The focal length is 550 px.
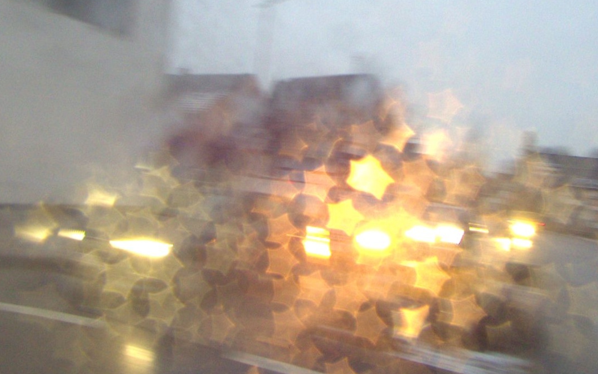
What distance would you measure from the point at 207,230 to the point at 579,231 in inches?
2384

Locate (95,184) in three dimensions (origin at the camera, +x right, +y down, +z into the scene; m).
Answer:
(-5.54, -0.06, 15.05)

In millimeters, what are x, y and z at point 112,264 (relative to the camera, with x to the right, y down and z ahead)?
(-2112, 841, 6248)

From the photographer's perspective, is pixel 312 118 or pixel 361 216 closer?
pixel 361 216

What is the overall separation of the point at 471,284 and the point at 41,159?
447 inches

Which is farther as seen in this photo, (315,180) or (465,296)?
(315,180)

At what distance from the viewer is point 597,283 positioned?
15.6 meters

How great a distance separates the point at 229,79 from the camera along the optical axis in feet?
141

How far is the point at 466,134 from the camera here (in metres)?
37.9

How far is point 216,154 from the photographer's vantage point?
3851cm

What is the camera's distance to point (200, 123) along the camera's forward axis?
39.3 m

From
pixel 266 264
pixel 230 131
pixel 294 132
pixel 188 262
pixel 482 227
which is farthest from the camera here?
pixel 230 131

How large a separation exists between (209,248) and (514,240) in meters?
9.06

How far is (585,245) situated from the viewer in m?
50.1

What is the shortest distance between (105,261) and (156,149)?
11007mm

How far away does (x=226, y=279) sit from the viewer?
7.11 meters

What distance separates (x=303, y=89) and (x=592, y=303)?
92.3ft

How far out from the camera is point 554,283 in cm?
1436

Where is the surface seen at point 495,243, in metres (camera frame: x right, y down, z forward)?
(4.86, 1.35, 13.43)

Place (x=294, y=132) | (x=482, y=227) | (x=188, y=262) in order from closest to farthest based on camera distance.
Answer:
(x=188, y=262), (x=482, y=227), (x=294, y=132)

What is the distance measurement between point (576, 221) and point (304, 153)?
40.3 meters

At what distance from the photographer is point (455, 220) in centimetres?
1861

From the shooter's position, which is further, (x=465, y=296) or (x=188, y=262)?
(x=188, y=262)
